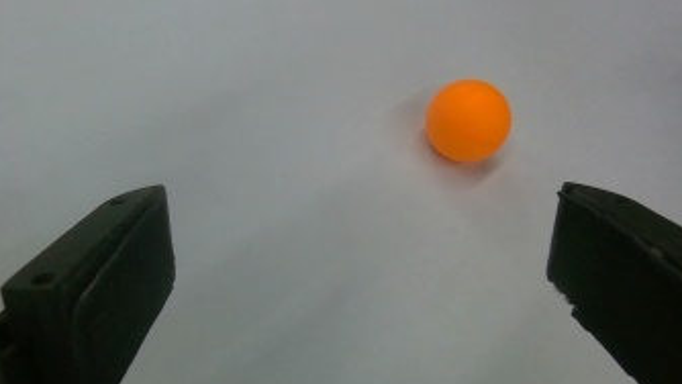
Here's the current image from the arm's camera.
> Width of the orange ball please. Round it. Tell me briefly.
Somewhere near 4 cm.
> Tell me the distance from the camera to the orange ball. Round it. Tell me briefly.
20 cm, roughly.
